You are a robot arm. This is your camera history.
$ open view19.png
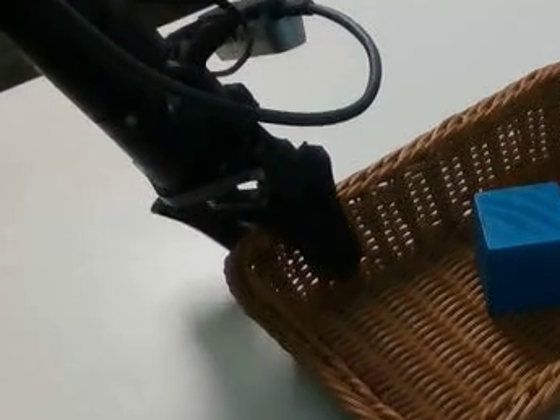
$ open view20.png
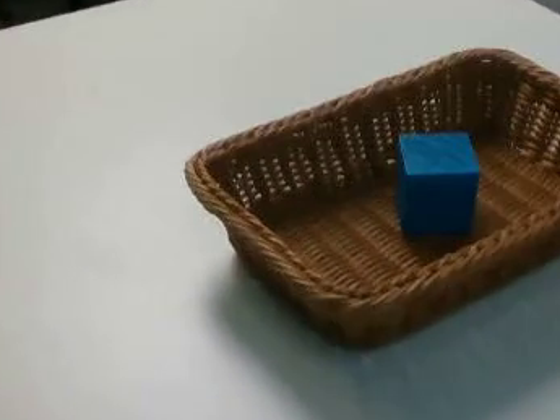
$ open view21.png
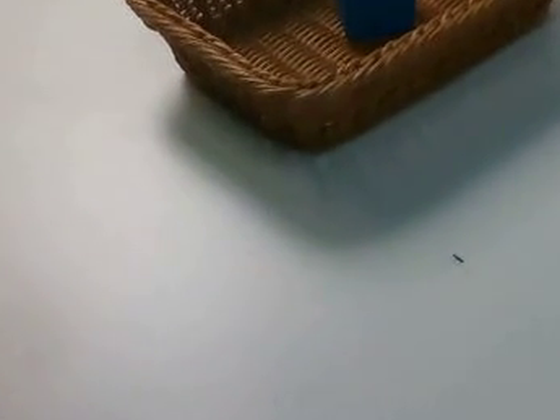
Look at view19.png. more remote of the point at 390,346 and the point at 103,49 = point at 390,346
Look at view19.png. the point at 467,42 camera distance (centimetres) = 82.0
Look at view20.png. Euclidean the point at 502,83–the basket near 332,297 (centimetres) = 31.2
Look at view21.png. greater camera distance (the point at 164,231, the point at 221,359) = point at 164,231
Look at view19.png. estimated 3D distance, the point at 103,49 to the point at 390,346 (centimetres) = 22.6
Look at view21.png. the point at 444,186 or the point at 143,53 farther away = point at 143,53
